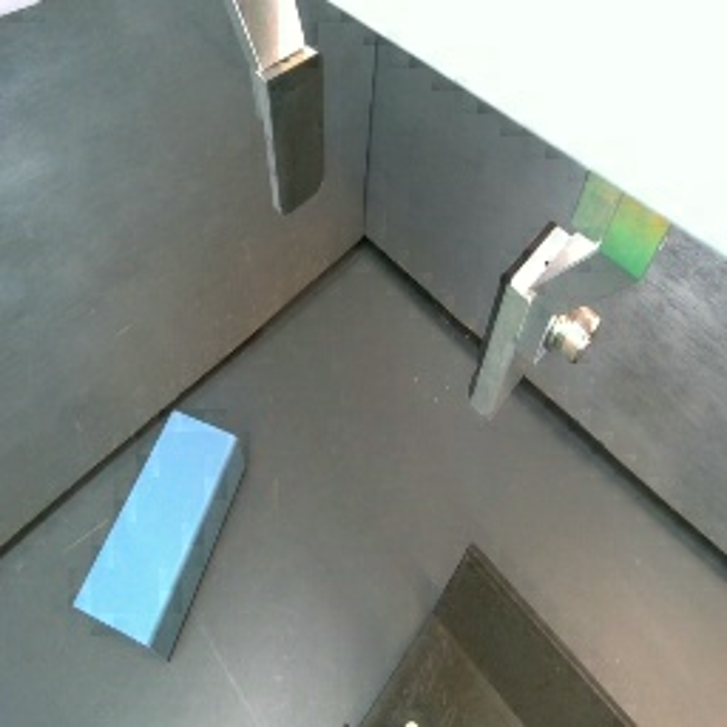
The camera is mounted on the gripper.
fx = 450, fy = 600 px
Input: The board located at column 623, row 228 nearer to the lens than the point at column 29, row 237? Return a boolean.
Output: true
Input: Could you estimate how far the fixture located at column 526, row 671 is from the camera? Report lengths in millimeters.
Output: 233mm
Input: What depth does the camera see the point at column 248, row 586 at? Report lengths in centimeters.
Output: 27.4cm
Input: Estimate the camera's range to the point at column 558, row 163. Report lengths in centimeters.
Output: 32.6cm
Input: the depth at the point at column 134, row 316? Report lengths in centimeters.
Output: 31.0cm
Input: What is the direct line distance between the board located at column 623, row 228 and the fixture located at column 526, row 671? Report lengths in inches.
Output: 8.1in
